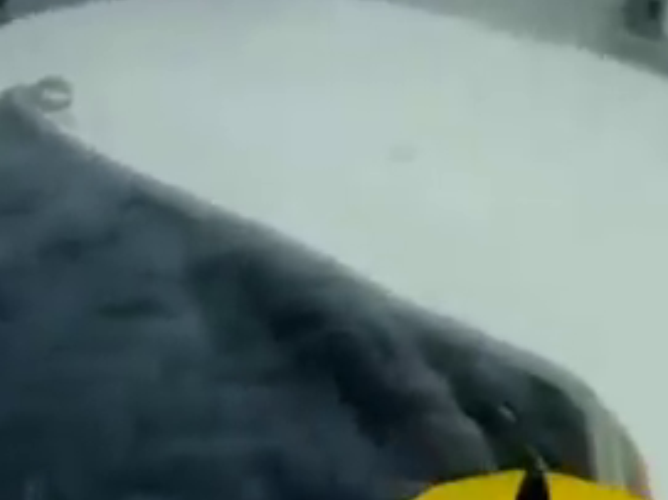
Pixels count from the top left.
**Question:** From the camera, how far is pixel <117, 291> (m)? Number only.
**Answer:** 0.148

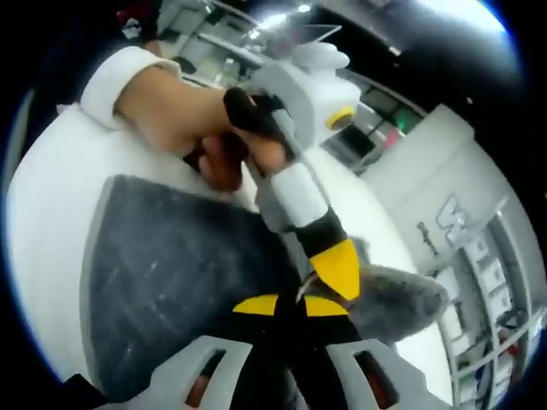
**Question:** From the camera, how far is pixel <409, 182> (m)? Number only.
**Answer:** 2.021

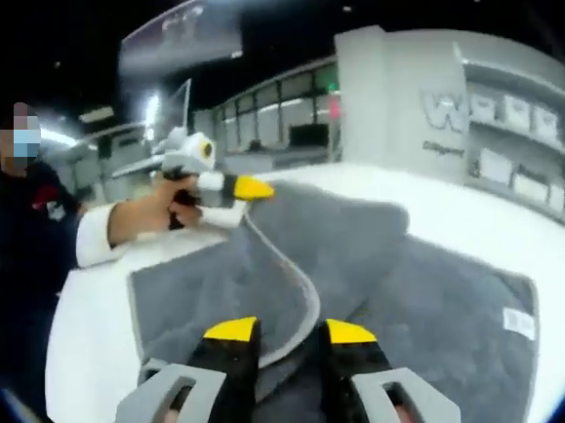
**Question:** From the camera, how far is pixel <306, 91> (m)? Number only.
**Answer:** 3.555

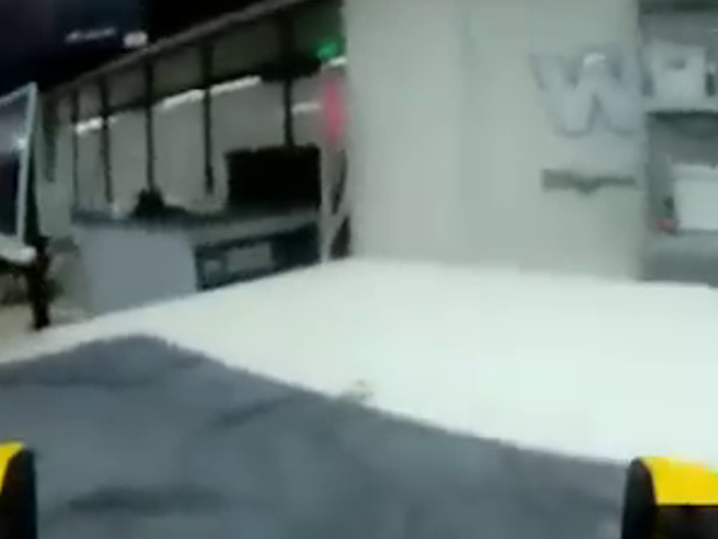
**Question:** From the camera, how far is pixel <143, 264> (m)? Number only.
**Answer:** 2.424

